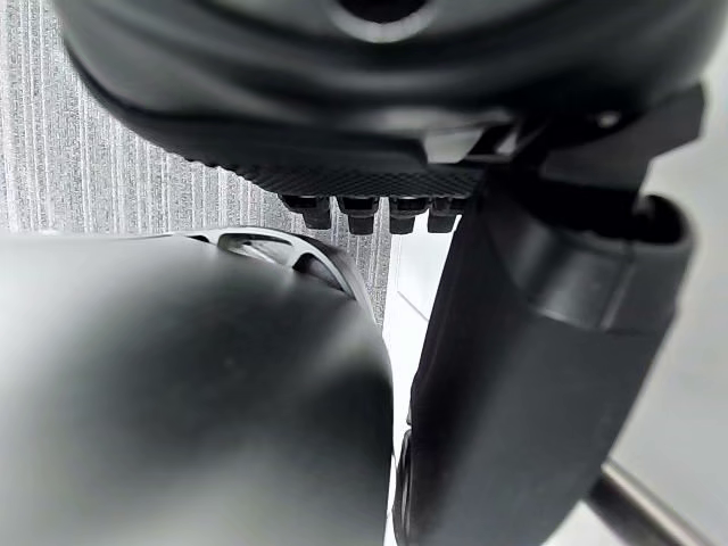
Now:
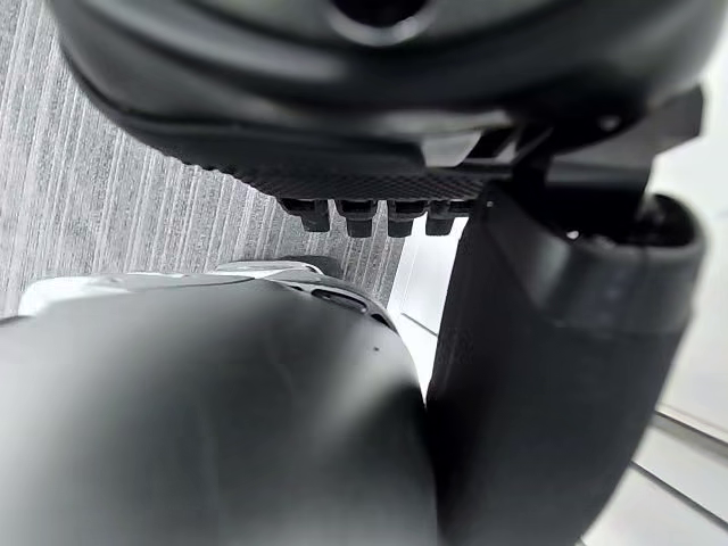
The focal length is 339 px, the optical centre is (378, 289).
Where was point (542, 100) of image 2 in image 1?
on the gripper
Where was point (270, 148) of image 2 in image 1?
on the gripper
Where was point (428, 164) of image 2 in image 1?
on the gripper
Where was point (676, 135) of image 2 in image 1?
on the gripper
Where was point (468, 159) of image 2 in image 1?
on the gripper
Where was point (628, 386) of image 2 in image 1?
on the gripper
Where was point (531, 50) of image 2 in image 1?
on the gripper
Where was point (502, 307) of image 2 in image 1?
on the gripper
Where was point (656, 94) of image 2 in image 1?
on the gripper
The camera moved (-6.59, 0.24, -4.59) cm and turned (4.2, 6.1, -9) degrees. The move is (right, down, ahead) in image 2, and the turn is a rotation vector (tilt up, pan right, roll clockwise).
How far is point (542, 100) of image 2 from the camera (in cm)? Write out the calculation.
Same point in image 1: it moves with the camera, so can't triangulate
Depth by eye ≈ 4.7 cm
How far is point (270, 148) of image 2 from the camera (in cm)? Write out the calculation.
Same point in image 1: it moves with the camera, so can't triangulate
Depth by eye ≈ 6.3 cm
